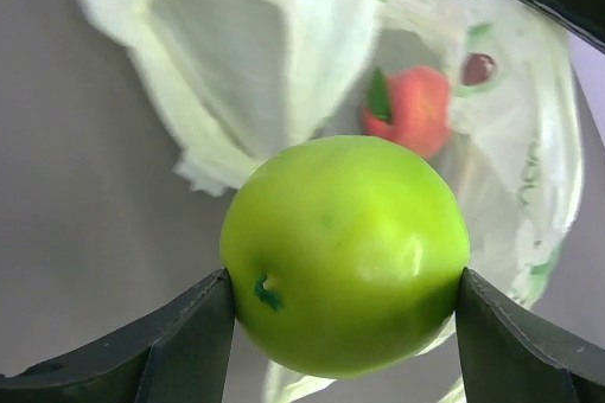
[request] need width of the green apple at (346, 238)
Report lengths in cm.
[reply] 7.0 cm.
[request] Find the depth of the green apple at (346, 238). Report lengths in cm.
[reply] 12.2 cm.
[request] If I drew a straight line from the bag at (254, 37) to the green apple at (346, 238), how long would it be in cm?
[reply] 27.5 cm.
